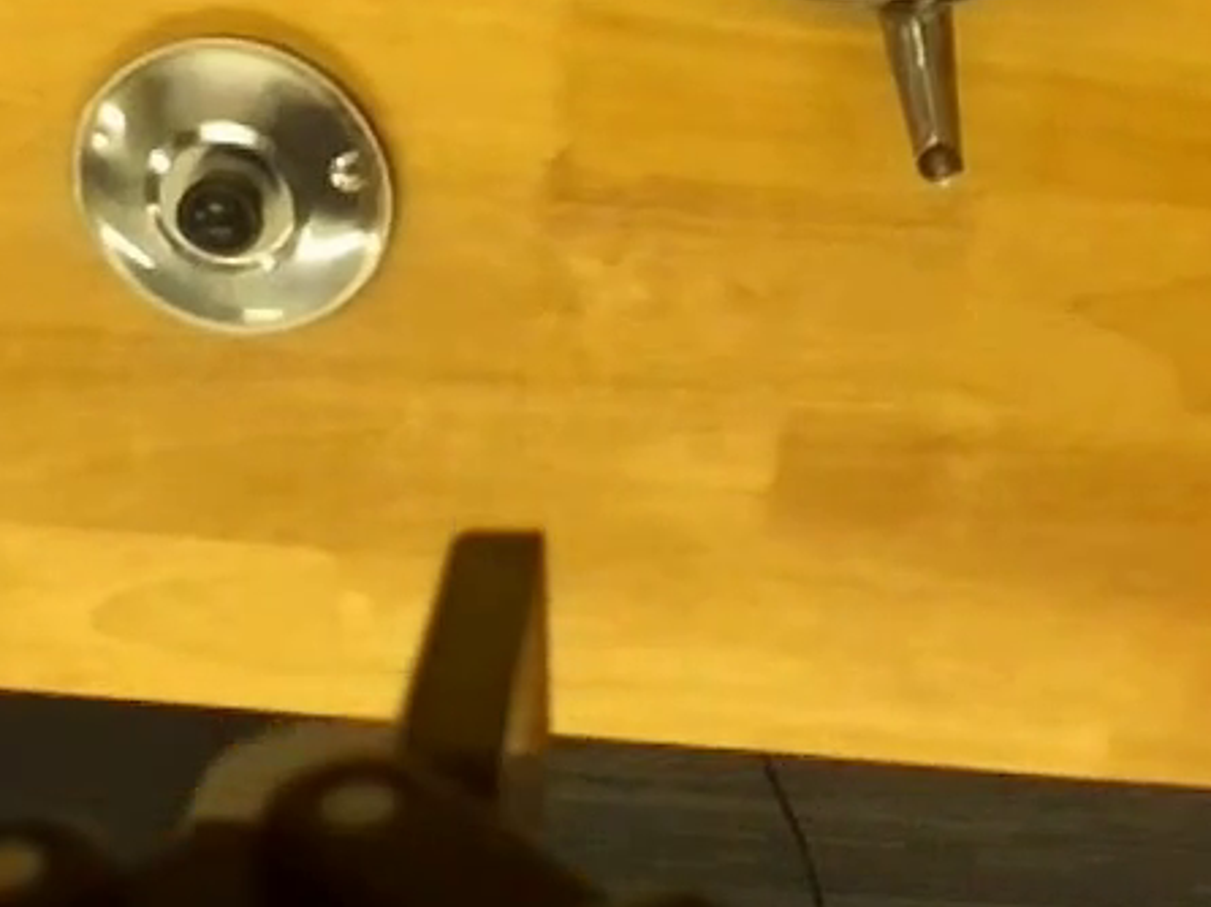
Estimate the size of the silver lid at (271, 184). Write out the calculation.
True size ≈ 9.3 cm
Opposite edges: (77, 184), (389, 184)
Apparent size = 389 - 77 = 312 px
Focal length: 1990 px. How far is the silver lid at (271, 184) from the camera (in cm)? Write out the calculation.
Depth = focal length × true size / apparent size = 1990 × 9.3 / 312 = 59.3 cm
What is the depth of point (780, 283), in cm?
61.6
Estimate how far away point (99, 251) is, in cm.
61.0
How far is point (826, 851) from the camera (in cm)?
169.1
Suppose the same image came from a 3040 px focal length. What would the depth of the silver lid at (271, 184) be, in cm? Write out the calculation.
Depth = focal length × true size / apparent size = 3040 × 9.3 / 312 = 90.6 cm
